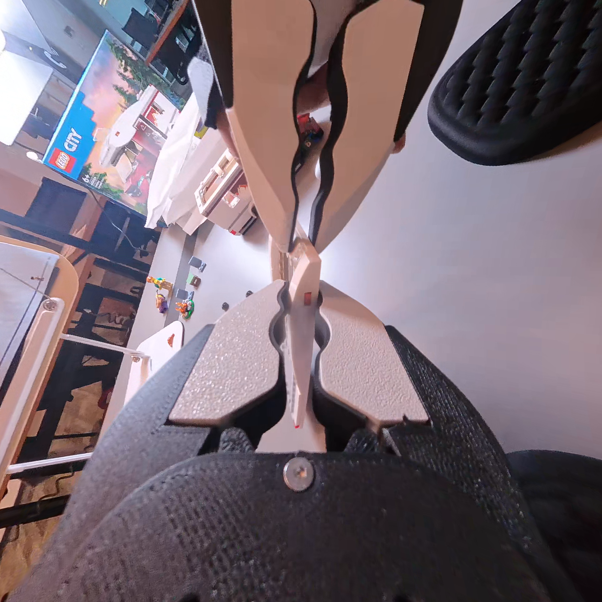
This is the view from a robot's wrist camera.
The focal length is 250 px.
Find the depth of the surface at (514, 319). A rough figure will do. 16 centimetres or so.
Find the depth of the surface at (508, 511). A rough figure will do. 5 centimetres or so.
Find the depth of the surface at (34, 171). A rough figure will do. 290 centimetres or so.
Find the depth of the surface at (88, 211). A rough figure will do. 165 centimetres or so.
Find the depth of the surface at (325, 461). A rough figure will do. 5 centimetres or so.
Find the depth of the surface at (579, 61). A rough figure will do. 16 centimetres or so.
